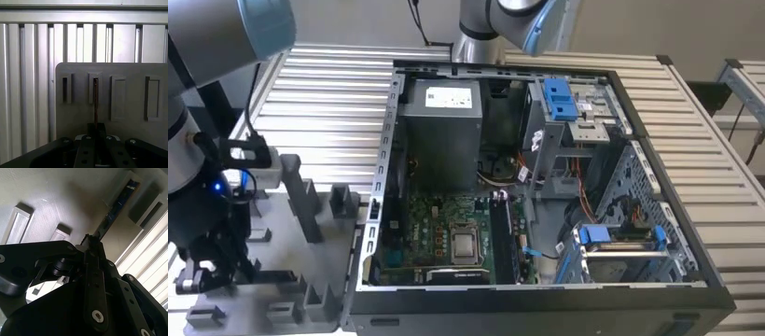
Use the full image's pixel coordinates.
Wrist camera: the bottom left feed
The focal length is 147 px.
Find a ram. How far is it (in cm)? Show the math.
Pixel: (116, 207)
Edge pixels: (97, 237), (135, 181)
Apparent size = √((135 − 97)² + (237 − 181)²) = 68 px
Physical size ≈ 6.2 cm
Depth = focal length × physical size ÷ apparent size = 147 × 6.2 ÷ 68 = 13.4 cm
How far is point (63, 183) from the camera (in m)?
0.15
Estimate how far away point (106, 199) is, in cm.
15.3
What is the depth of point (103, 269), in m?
0.11
